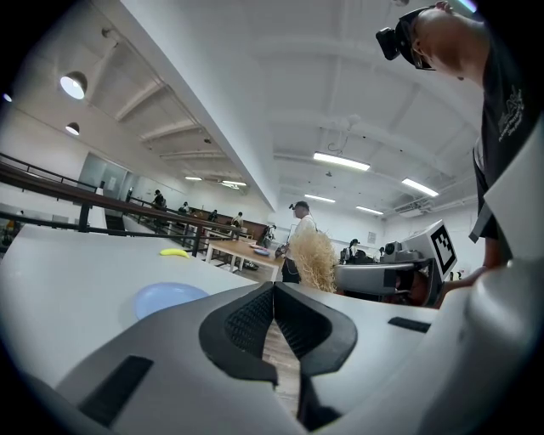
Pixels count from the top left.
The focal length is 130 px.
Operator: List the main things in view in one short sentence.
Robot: A black-jawed gripper, a white table with a round blue dish and a yellow banana-like object, a bunch of dried plant, several people, a dark railing, and ceiling lights are in view.
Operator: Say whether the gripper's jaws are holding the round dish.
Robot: No, they aren't.
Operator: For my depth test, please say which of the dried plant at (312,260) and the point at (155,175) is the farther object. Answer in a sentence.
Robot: Comparing the dried plant at (312,260) with the point at (155,175), the object at greater depth is the point at (155,175).
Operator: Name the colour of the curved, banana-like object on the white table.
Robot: Yellow
